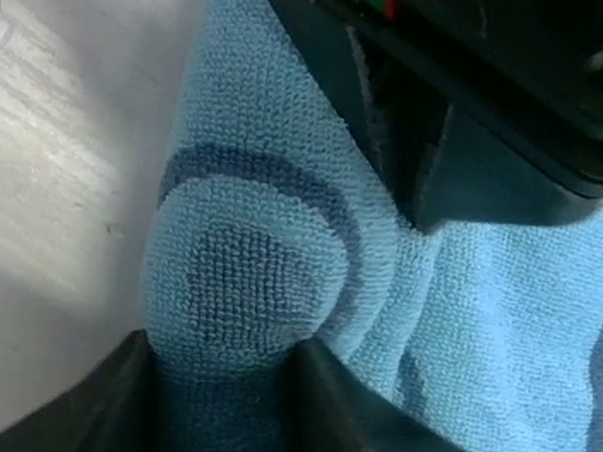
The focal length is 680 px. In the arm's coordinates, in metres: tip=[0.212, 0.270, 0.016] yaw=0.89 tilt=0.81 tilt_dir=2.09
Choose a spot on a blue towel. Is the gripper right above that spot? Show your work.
Blue towel: pixel (507, 334)
Going straight down, the gripper lands at: (223, 348)
Gap right in the image: about 0.076 m
Gap up in the image: about -0.002 m
Image right, in the arm's axes = (cos(yaw), sin(yaw)) = (cos(0.89), sin(0.89)) = (0.629, 0.777)
Image up, in the arm's axes = (-sin(yaw), cos(yaw)) = (-0.777, 0.629)
Move = gap right * image right + gap up * image up = 0.076 * (0.629, 0.777) + (-0.002) * (-0.777, 0.629) = (0.049, 0.058) m
Goal = tip + move = (0.212, 0.270) + (0.049, 0.058) = (0.261, 0.328) m
Distance to move = sqrt(0.049^2 + 0.058^2) = 0.076 m
Lined up (within 0.02 m)? 0.076 >= 0.02, so no
